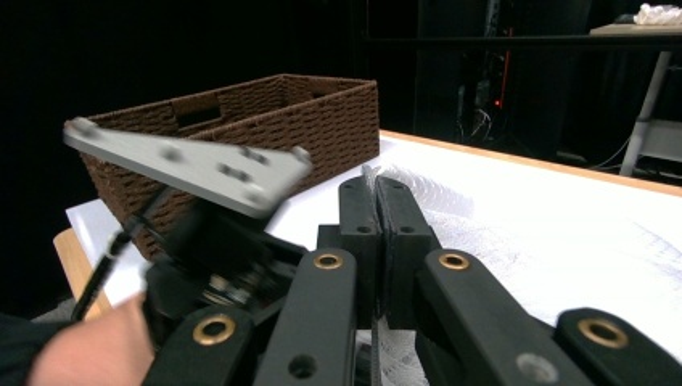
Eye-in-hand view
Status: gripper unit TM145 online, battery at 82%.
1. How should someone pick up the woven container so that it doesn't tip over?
Grip opposite sides and keep it level.
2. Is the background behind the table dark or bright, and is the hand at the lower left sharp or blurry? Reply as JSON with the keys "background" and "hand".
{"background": "dark", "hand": "blurry"}
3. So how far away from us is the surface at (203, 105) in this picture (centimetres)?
Roughly 61.2 cm
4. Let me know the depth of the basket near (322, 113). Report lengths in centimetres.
Roughly 47.3 cm
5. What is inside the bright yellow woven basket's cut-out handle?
The woven basket is brown, not yellow, and its cut-out handle just looks like a dark opening.
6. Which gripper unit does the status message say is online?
The status message says gripper unit TM145 is online.
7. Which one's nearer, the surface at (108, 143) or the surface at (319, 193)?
The surface at (108, 143)
